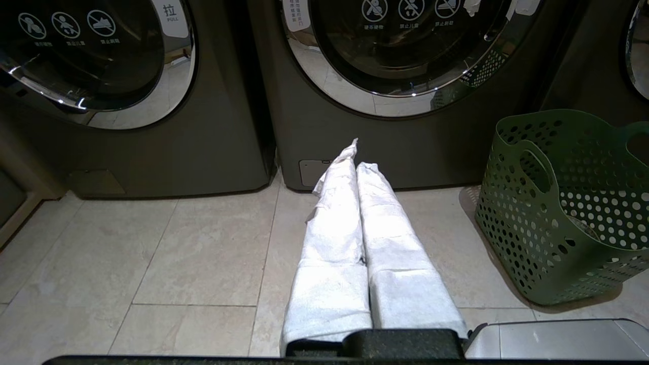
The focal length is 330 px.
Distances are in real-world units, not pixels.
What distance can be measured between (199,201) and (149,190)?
0.155 meters

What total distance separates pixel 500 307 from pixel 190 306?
76.7 centimetres

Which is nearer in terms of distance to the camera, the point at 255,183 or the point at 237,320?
the point at 237,320

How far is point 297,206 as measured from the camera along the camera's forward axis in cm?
104.0

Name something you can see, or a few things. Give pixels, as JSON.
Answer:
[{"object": "basket", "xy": [563, 203]}]

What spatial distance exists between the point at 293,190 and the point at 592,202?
81.9cm

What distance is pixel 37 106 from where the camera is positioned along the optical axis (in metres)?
0.838

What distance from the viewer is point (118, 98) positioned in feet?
2.769

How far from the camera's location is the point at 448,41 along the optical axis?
734mm

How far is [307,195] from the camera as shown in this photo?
1.068 m

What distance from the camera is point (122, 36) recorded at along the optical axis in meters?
0.732

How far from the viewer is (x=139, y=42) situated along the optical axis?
2.421 ft

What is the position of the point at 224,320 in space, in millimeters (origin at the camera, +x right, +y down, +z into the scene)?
(-244, 337, 801)

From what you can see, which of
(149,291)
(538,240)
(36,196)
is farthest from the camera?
(36,196)

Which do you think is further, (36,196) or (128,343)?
(36,196)

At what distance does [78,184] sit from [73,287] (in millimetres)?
335

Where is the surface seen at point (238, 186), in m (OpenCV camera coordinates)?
(-0.273, 0.011, 1.049)

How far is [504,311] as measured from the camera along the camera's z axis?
0.777 meters
